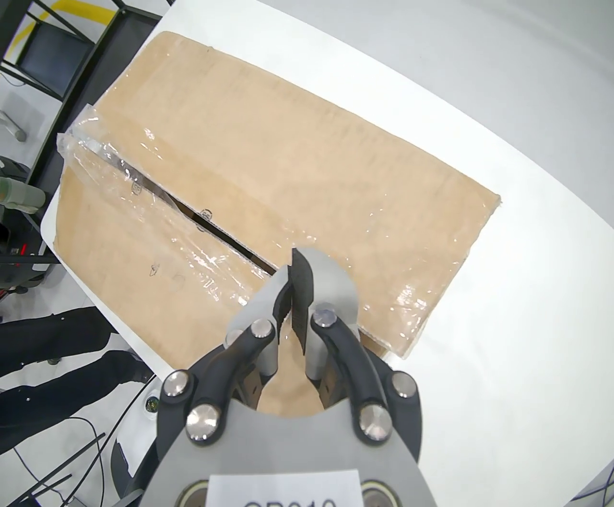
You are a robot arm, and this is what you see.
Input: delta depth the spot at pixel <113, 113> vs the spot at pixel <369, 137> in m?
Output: 0.03 metres.
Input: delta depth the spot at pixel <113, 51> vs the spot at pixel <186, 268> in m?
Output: 0.47 metres.
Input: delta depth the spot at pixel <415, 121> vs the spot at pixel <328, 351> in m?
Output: 0.23 metres.
